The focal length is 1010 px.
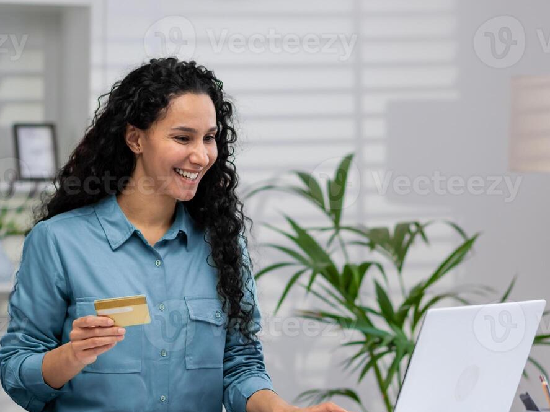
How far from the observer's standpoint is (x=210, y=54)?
11.3ft

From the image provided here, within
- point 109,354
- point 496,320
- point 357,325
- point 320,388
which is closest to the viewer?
point 496,320

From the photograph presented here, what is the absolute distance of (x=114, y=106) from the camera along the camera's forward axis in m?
2.15

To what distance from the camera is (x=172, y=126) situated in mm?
2076

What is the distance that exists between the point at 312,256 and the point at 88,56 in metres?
0.99

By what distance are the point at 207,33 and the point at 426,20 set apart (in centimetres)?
82

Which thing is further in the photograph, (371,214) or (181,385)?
(371,214)

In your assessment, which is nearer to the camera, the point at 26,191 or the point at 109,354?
the point at 109,354

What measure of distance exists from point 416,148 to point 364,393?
90 centimetres

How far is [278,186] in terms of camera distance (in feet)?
11.5

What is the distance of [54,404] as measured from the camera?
1999 mm

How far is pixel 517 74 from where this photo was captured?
3.79 m

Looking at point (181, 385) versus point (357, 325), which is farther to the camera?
point (357, 325)

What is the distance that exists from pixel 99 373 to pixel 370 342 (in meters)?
1.24

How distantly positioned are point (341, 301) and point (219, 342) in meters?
1.01

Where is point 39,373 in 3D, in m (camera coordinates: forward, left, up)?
(1.88, 0.44, -0.32)

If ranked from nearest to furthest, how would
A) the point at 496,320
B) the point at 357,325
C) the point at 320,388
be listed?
the point at 496,320, the point at 357,325, the point at 320,388

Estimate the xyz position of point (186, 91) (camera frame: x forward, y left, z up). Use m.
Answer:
(2.10, 0.19, 0.24)

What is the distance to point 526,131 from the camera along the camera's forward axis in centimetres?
293

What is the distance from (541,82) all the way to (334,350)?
4.07ft

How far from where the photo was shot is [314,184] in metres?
3.11

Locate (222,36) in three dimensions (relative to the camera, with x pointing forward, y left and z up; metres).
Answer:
(3.47, 0.18, 0.59)

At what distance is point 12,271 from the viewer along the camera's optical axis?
3187 millimetres
